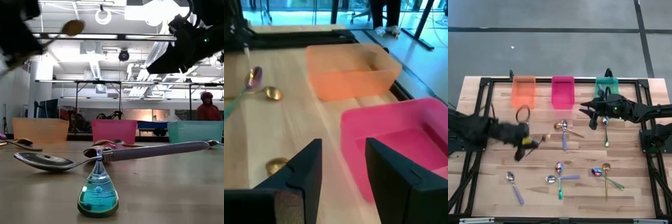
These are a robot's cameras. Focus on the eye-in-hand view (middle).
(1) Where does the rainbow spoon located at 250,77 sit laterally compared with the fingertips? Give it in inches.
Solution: left 6.6 inches
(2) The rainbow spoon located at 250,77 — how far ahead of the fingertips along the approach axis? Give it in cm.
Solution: 32.7 centimeters
